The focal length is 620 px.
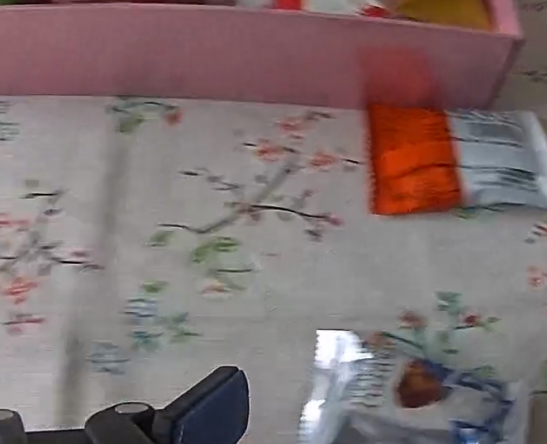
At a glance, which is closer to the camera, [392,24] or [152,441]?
[152,441]

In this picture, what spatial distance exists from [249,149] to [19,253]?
9.0 cm

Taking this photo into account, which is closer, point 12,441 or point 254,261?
point 12,441

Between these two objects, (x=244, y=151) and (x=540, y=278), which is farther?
(x=244, y=151)

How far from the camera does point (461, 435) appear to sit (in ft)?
0.493

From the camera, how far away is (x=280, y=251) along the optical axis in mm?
200

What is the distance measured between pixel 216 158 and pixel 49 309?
7.9 centimetres

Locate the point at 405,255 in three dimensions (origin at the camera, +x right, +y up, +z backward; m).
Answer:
(0.043, -0.011, -0.200)

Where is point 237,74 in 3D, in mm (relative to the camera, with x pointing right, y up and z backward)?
(-14, 54, -223)

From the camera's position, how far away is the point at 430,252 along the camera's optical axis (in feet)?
0.660

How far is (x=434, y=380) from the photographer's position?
0.162m

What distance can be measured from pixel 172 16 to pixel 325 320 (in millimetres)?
113

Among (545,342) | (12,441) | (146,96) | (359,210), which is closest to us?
(12,441)

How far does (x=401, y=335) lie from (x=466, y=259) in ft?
0.123

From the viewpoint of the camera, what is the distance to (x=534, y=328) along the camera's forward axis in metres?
0.186

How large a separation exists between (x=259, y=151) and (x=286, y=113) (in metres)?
0.022

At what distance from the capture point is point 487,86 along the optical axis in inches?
8.67

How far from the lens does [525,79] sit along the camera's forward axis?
25.4 centimetres

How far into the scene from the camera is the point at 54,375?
17.2cm

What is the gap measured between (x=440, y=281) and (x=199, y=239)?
80mm

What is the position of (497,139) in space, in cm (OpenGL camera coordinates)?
(8.3, 3.1, -21.8)

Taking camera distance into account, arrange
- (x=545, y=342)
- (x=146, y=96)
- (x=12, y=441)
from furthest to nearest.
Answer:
1. (x=146, y=96)
2. (x=545, y=342)
3. (x=12, y=441)

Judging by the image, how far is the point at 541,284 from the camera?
195 mm
